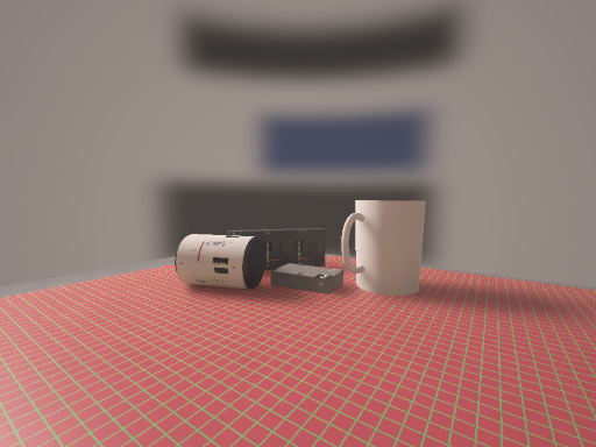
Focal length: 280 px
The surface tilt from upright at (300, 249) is 0°.
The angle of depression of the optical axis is 5°.
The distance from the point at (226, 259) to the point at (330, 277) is 14.1 centimetres.
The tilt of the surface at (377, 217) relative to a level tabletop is 89°.
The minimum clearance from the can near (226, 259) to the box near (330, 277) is 1.2 centimetres.
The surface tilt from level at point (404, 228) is 88°.
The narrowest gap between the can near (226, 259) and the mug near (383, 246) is 11.6 centimetres.
